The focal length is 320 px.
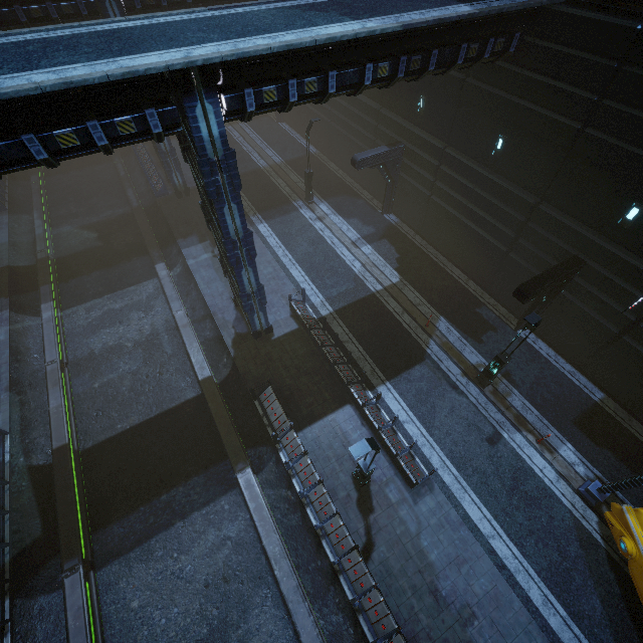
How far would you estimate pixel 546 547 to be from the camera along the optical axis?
38.8 feet

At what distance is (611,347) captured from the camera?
14398 mm

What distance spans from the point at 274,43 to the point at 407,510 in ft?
51.2

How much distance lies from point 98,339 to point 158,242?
8434mm

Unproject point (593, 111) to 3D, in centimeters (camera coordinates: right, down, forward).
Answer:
(981, -760, 1161)

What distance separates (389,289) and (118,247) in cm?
1953

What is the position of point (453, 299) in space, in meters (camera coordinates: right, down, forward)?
(7.74, -1.27, 18.84)

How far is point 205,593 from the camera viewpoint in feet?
39.1

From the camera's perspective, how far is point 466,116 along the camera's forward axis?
15.9 meters

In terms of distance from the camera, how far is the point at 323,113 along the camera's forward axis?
2623 centimetres

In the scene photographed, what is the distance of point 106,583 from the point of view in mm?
12094

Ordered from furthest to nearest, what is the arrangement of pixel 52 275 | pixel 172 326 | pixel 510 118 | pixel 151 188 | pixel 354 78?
1. pixel 151 188
2. pixel 52 275
3. pixel 172 326
4. pixel 510 118
5. pixel 354 78

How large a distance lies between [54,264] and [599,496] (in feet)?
106

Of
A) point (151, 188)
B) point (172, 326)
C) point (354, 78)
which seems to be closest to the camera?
point (354, 78)

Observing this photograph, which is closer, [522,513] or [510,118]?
[522,513]

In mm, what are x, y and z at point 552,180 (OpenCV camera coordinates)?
(9878, -6047, 13773)

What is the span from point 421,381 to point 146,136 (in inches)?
565

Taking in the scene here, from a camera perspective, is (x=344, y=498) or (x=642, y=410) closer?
(x=344, y=498)

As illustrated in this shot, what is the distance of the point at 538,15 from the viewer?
11.6m

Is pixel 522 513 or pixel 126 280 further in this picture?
pixel 126 280

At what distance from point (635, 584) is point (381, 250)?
1830 cm

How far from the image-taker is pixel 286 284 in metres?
19.6

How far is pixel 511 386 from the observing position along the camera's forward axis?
1560 cm
